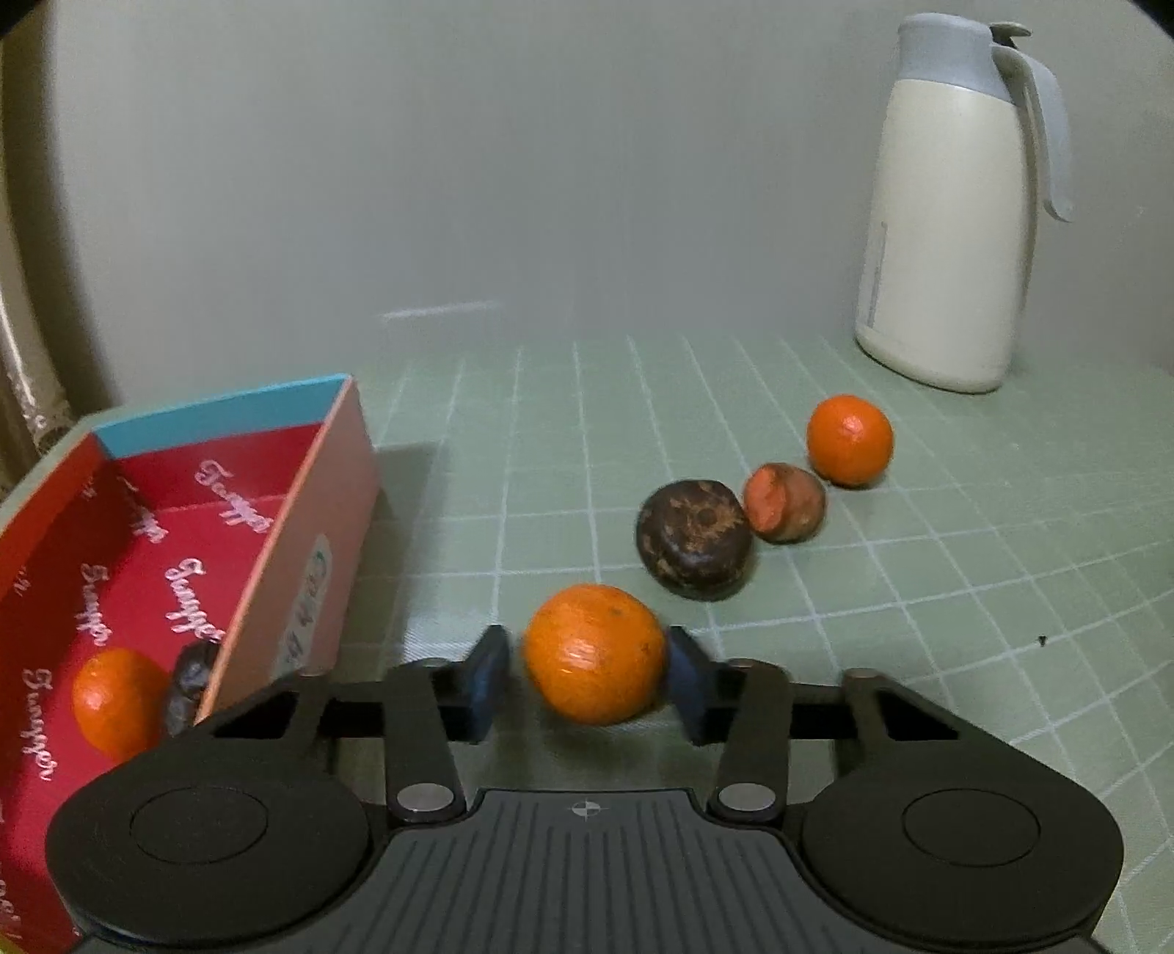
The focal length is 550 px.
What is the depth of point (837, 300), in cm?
40.3
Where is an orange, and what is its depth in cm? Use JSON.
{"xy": [596, 654], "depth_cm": 13.1}
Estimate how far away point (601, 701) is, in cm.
13.1
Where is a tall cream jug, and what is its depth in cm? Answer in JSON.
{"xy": [951, 199], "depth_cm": 23.7}
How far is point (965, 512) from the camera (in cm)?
21.2
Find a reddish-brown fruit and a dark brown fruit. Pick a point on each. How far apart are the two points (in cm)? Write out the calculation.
Reddish-brown fruit: at (786, 503), depth ≈ 18.9 cm
Dark brown fruit: at (694, 538), depth ≈ 17.7 cm
Gap across the image ≈ 3.9 cm
Depth gap = 18.9 - 17.7 = 1.2 cm
Distance = √(gap across the image² + depth gap²) = √(3.9² + 1.2²) = 4.1 cm
